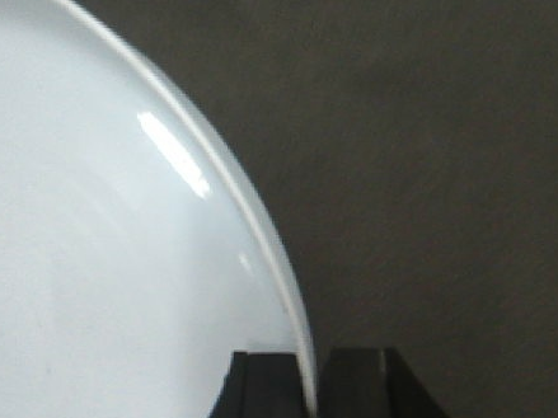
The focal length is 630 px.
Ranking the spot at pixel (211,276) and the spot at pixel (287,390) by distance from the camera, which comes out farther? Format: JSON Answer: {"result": "spot at pixel (211,276)"}
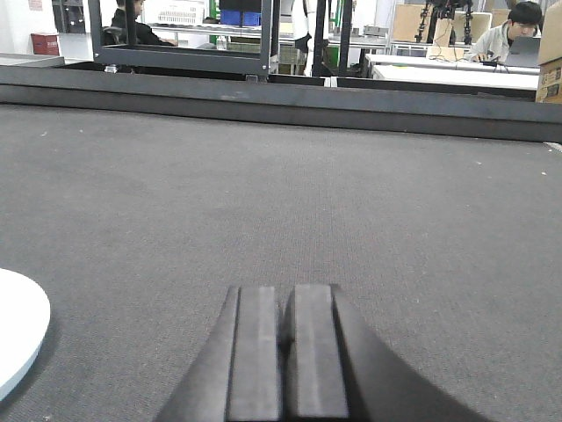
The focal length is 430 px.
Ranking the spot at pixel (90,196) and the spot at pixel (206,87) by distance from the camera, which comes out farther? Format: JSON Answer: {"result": "spot at pixel (206,87)"}
